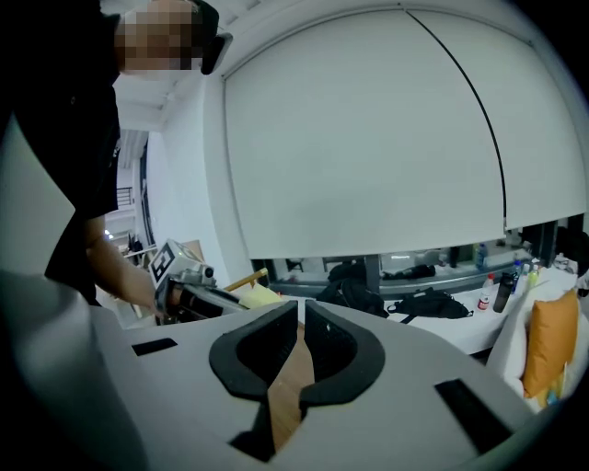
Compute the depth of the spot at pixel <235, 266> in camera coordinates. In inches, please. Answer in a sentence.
The spot at pixel <235, 266> lies at roughly 38.9 in from the camera.

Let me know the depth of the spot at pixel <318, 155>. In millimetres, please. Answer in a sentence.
The distance between the lens and the spot at pixel <318, 155> is 691 mm.

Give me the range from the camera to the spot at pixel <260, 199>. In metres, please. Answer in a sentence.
Along the camera's viewing axis, the spot at pixel <260, 199> is 0.909 m out.

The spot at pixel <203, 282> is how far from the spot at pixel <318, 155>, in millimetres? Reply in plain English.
Straight-line distance, the spot at pixel <318, 155> to the spot at pixel <203, 282>: 752 mm.

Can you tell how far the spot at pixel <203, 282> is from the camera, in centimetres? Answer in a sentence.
The depth of the spot at pixel <203, 282> is 20.2 cm.

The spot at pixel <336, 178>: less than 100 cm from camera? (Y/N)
Y

